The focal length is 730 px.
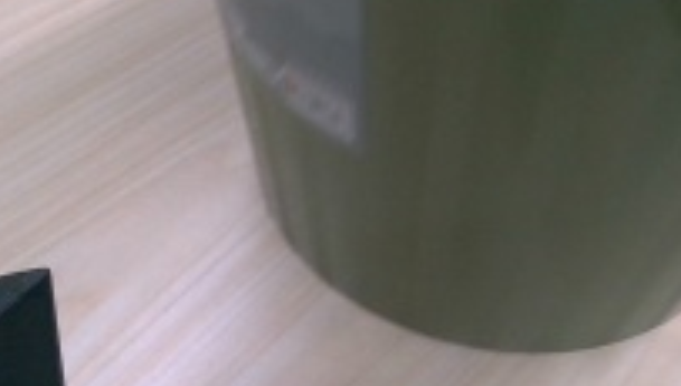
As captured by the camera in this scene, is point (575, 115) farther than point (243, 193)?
No

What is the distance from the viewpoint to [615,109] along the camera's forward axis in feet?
0.419

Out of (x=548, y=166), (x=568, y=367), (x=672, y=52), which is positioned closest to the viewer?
(x=672, y=52)

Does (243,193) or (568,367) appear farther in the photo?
(243,193)

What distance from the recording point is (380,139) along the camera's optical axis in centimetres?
15.3

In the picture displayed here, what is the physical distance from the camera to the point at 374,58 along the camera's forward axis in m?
0.138

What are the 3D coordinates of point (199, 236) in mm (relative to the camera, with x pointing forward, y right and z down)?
(231, -44, 14)

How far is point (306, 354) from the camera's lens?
20.1 centimetres

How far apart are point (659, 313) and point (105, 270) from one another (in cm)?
16.2

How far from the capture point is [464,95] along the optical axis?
0.133 meters

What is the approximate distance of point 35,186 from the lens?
0.808 ft

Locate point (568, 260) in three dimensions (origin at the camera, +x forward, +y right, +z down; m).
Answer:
(0.163, 0.052, 0.015)

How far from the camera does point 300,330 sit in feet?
0.678

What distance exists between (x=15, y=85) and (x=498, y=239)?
206 millimetres

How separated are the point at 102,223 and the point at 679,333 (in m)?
0.179

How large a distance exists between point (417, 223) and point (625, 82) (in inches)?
2.35

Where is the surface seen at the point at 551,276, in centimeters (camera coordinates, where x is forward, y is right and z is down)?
(17.0, 5.0, 2.0)

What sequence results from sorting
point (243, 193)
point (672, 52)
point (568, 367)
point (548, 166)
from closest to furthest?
point (672, 52)
point (548, 166)
point (568, 367)
point (243, 193)

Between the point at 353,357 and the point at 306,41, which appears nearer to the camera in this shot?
the point at 306,41

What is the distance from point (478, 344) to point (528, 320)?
0.063 feet

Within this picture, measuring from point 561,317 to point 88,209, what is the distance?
0.152 meters

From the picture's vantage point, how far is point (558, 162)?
5.48 inches

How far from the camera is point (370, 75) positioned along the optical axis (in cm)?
14.1
